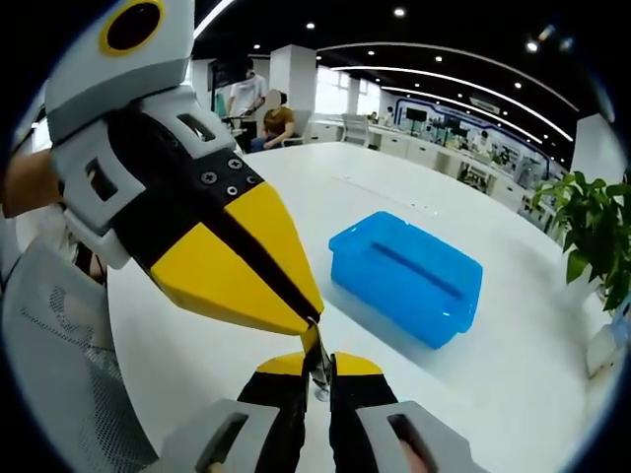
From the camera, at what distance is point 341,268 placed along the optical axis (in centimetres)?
22.8

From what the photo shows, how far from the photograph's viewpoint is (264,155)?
0.769 m

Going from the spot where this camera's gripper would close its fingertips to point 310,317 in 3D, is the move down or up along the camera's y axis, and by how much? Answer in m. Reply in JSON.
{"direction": "up", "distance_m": 0.039}

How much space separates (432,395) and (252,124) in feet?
8.556

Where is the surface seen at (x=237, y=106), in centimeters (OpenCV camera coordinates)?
(-101.6, -178.4, 201.5)

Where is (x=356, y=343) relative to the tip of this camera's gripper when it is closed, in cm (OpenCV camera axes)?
(3.3, 3.0, 6.0)

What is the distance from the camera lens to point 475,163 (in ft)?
6.509

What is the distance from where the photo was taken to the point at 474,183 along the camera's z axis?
3.420 metres

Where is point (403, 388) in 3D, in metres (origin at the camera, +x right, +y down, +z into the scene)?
(0.077, 0.126, 0.145)

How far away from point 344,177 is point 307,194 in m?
0.171

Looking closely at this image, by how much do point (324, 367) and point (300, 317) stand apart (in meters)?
0.045

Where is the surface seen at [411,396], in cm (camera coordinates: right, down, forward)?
(8.4, 13.2, 13.8)

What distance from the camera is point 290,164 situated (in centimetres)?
65.3

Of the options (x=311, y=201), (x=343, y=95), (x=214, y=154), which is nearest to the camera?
(x=214, y=154)

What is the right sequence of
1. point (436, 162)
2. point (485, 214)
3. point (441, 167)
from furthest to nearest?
point (441, 167), point (436, 162), point (485, 214)

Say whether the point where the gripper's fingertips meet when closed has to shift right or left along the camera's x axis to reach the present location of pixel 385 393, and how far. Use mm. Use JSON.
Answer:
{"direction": "right", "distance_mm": 21}

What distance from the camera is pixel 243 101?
6.468 feet

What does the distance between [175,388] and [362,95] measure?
20.841ft

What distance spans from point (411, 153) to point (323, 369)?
2.751m

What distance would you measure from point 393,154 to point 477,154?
240.4 cm

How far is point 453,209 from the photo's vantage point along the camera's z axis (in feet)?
1.555

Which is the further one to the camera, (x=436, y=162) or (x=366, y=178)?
(x=436, y=162)

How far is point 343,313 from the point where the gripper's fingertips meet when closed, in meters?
0.090

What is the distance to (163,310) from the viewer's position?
18.6 cm

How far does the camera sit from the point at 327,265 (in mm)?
271

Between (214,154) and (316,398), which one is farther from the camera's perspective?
(316,398)

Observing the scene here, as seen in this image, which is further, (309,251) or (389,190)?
(389,190)
